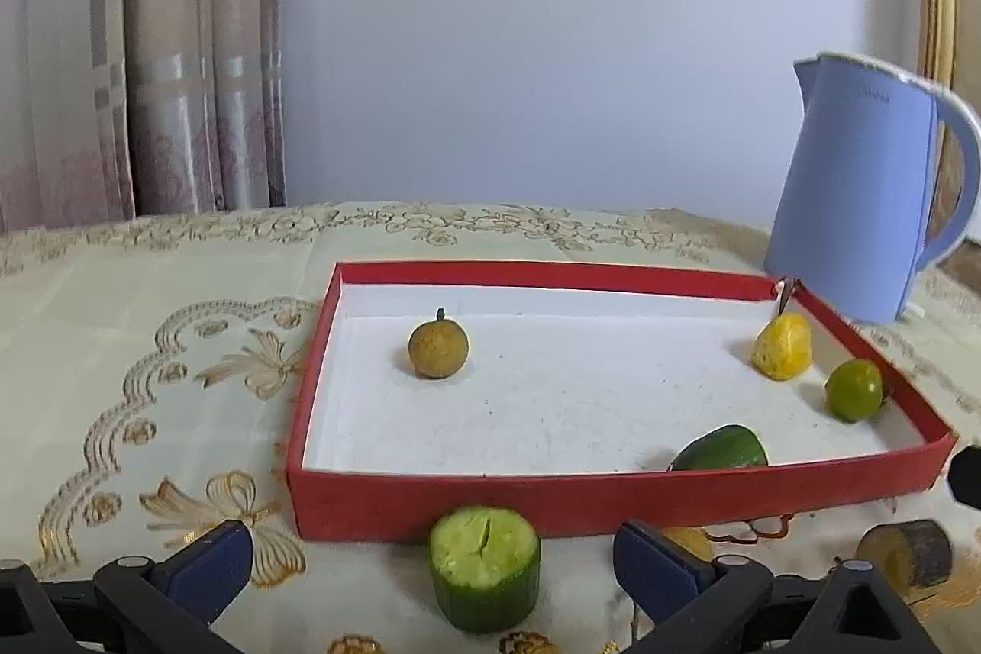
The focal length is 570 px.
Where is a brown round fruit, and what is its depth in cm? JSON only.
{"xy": [437, 349], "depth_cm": 27.6}
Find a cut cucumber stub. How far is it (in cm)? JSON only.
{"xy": [484, 568], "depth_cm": 15.7}
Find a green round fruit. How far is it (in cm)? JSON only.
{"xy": [854, 390], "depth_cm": 25.6}
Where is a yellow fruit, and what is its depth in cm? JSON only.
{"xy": [782, 346], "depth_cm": 29.2}
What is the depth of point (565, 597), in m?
0.184
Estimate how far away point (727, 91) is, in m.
0.900
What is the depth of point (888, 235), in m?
0.371
